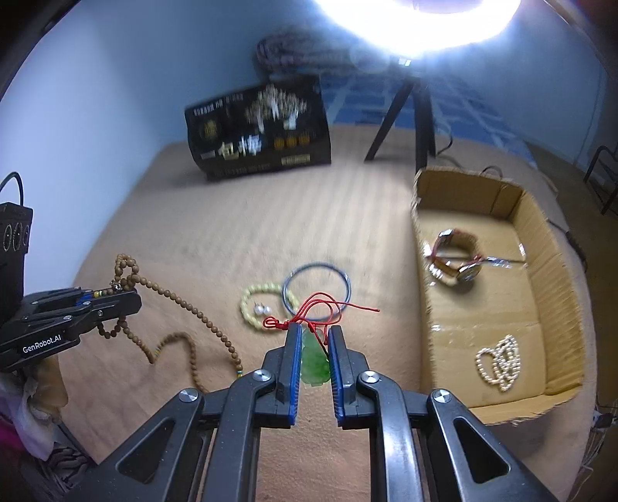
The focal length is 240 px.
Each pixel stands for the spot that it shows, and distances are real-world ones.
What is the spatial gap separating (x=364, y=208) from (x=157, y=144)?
0.63 m

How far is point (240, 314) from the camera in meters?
0.25

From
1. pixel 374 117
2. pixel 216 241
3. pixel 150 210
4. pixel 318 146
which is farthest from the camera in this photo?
pixel 374 117

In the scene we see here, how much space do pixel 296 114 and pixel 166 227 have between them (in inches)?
11.18

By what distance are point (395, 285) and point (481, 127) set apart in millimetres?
583

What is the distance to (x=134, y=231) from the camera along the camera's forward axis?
36.9 centimetres

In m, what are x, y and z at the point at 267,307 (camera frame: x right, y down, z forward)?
(-0.045, 0.041, 0.241)

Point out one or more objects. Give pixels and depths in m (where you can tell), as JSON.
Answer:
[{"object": "pale yellow beaded bracelet", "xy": [263, 297]}, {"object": "wristwatch", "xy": [456, 259], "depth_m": 0.230}, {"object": "small translucent green pendant", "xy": [315, 363], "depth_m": 0.117}, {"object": "open cardboard box", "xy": [553, 248]}, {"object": "thin dark metal bangle", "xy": [316, 290]}, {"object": "tan bed cover", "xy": [232, 201], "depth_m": 0.355}]

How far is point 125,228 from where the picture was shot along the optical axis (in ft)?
1.26

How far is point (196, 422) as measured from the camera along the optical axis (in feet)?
0.18

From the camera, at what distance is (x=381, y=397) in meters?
0.07

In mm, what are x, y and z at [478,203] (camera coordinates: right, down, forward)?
(222, -86, 249)

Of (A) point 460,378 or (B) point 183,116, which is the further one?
(B) point 183,116

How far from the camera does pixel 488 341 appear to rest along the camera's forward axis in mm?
176

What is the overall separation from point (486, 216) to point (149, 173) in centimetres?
74.0

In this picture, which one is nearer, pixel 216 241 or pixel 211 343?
pixel 211 343

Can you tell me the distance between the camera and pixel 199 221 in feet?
1.12

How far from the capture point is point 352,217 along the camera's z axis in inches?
11.65
